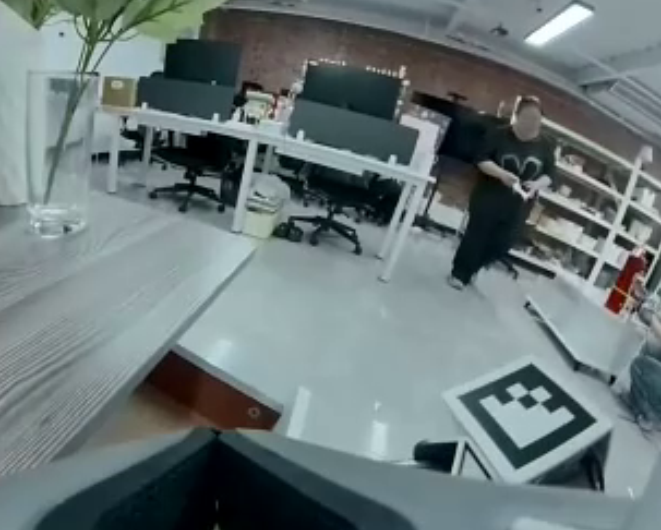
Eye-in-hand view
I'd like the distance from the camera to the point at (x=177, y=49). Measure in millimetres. 2006
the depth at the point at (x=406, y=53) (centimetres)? 429.5
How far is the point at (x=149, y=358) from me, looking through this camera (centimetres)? 13.9
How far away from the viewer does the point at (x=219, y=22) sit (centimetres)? 418.5
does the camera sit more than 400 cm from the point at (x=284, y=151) no
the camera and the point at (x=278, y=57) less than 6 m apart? yes
